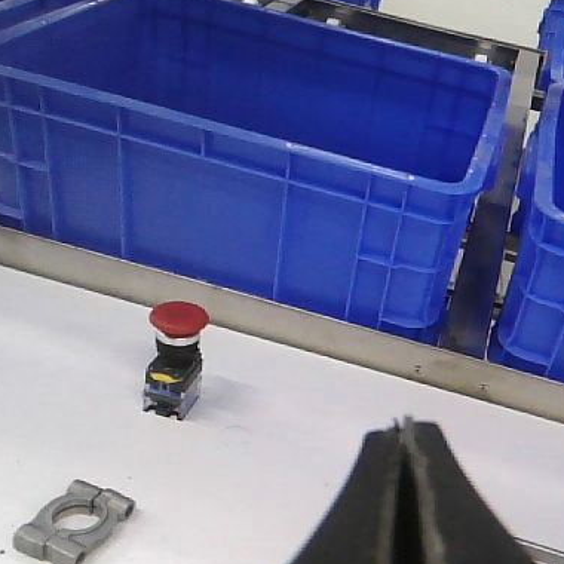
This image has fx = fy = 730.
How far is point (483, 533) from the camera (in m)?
0.081
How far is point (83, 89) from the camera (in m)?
0.568
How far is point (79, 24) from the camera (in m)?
0.716
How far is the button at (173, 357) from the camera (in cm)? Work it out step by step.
Actual span: about 8.3 cm
Endpoints: (166, 416), (181, 301)
Span in pixels = sqrt((181 - 166)^2 + (416 - 301)^2) = 116 px
Depth = focal length * actual span / span in pixels = 730 * 8.3 / 116 = 52.2 cm
